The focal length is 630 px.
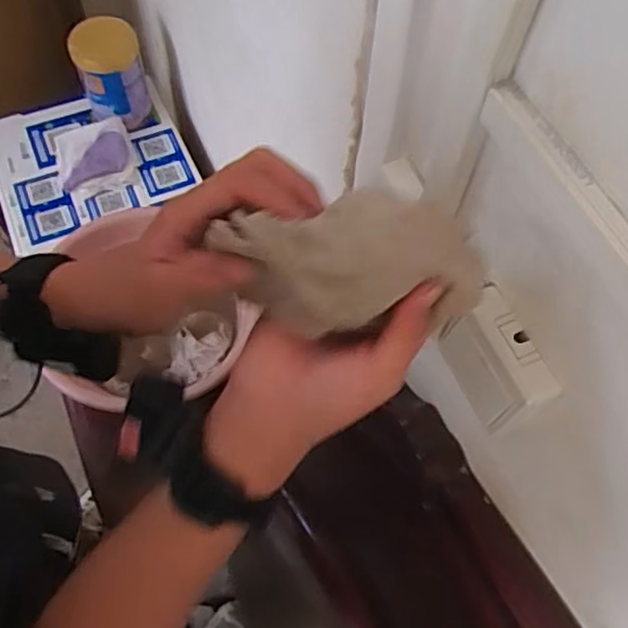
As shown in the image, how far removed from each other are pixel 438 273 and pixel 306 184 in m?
0.090

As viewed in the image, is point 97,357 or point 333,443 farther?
point 333,443

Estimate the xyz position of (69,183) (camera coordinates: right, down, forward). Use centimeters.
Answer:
(-47.7, -25.4, 122.3)

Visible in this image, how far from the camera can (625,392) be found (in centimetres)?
34.1

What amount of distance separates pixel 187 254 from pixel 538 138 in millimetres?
193

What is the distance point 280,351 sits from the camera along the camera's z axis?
0.342 m

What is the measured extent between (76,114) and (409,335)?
1.185 meters

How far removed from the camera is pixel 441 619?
2.233 feet

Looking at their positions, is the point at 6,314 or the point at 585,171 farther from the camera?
the point at 6,314

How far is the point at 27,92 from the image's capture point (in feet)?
5.727

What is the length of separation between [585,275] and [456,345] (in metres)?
0.134

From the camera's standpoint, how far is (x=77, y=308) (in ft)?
1.245

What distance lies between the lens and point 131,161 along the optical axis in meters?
1.256

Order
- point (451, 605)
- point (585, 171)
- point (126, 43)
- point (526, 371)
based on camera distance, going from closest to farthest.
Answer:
point (585, 171) → point (526, 371) → point (451, 605) → point (126, 43)

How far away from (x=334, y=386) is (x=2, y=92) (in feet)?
5.751

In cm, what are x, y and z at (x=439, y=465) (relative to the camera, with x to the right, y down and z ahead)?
(11.6, 14.0, 58.0)

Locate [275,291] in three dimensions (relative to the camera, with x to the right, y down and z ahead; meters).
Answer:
(-0.021, -0.012, 0.339)

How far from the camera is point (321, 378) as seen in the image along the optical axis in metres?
0.335

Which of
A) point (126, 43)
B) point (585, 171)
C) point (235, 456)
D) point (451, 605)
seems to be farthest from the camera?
point (126, 43)

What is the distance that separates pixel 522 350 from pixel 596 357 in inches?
2.10

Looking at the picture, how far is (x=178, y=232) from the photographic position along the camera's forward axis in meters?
0.347

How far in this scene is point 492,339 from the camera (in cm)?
40.9

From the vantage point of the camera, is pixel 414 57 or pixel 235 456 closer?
pixel 235 456
